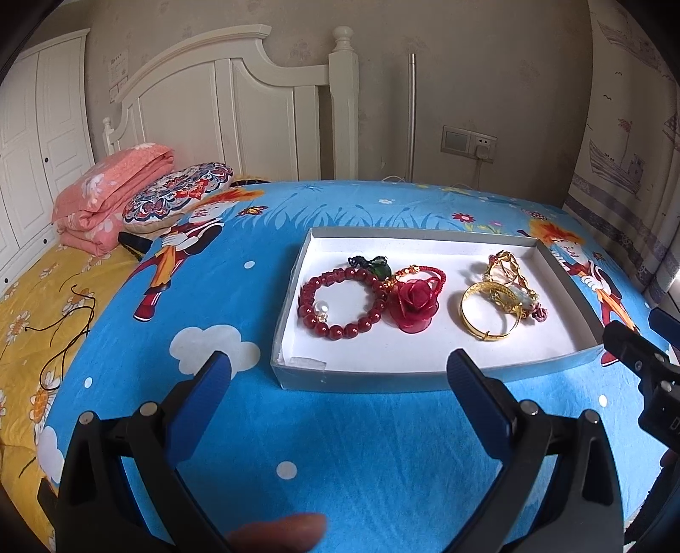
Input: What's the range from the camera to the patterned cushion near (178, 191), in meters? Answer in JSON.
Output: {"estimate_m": 0.558}
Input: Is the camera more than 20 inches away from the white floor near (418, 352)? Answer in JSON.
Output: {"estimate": false}
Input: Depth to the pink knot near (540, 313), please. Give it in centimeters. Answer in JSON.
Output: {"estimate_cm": 18.7}
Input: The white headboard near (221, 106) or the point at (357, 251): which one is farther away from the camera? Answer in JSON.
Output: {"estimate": "white headboard near (221, 106)"}
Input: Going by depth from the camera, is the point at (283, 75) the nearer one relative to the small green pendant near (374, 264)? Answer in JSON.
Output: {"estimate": false}
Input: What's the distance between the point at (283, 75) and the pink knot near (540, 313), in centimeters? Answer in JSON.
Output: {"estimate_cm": 88.0}
